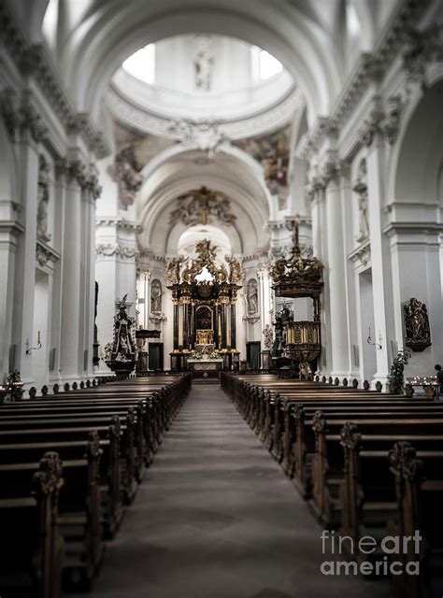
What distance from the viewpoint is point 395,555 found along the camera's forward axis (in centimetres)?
259

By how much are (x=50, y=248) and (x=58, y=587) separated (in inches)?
408

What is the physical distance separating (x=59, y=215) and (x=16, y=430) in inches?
391

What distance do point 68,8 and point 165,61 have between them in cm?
1233

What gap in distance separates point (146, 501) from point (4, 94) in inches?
322

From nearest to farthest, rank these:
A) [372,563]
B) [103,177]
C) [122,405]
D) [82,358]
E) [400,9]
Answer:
[372,563]
[122,405]
[400,9]
[82,358]
[103,177]

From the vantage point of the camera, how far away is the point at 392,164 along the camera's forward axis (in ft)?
33.5

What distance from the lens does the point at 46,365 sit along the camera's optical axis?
11.9m

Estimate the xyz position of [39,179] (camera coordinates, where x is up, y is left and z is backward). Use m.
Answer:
(2.75, 4.19, -11.73)

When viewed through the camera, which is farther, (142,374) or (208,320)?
(208,320)

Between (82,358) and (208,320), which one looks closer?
(82,358)

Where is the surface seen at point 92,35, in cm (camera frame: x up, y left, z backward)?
(696, 339, -1341)

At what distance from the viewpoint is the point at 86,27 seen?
517 inches

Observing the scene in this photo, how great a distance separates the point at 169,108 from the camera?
23844 mm

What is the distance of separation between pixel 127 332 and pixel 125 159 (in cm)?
815

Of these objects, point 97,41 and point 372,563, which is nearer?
point 372,563

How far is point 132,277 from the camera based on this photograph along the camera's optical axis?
80.2 feet

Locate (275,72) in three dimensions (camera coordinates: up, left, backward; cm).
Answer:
(1059, -251, -2378)

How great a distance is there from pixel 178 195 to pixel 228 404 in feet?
59.1

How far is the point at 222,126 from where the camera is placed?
24031 millimetres

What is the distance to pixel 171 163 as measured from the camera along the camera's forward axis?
2597cm

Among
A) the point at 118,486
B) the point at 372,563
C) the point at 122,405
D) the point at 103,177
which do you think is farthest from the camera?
the point at 103,177

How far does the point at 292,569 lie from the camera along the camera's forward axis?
2.89 m
